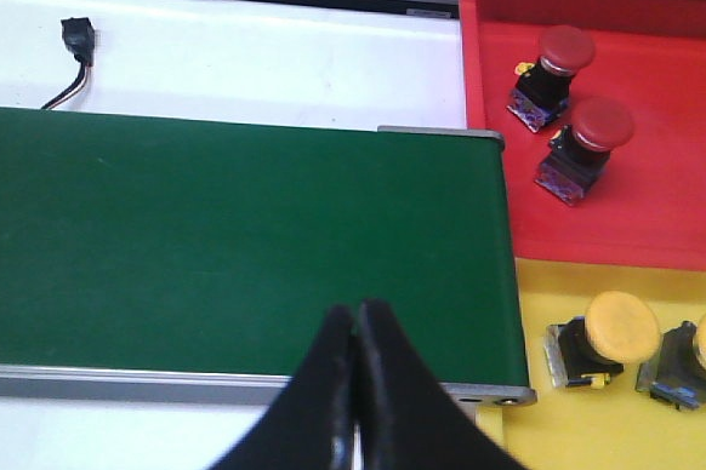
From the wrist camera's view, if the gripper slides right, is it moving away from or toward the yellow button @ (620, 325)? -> toward
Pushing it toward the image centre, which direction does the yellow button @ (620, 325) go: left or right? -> left
